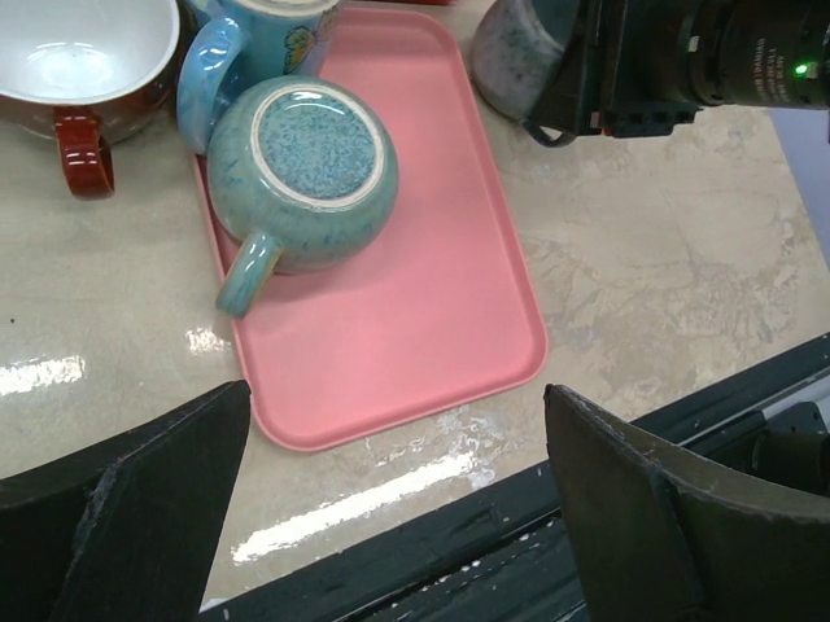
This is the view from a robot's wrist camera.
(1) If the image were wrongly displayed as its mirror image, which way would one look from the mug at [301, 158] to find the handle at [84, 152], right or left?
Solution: right
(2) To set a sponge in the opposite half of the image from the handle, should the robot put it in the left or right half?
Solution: right
